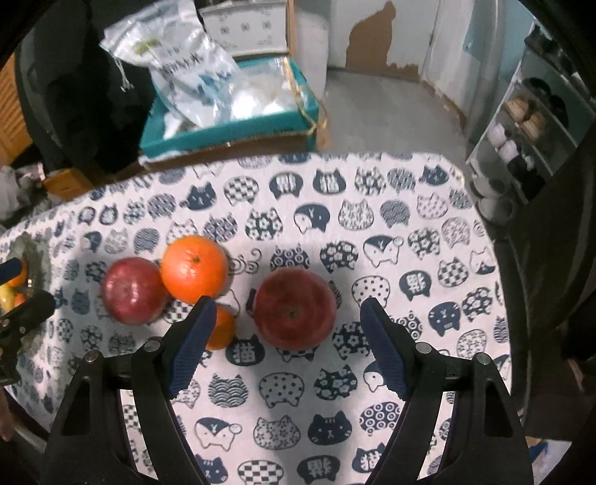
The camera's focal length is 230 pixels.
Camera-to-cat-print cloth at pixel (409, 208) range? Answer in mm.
250 millimetres
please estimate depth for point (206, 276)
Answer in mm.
190 millimetres
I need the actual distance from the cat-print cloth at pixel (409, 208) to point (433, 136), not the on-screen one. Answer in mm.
975 millimetres
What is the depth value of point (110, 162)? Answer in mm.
598 millimetres
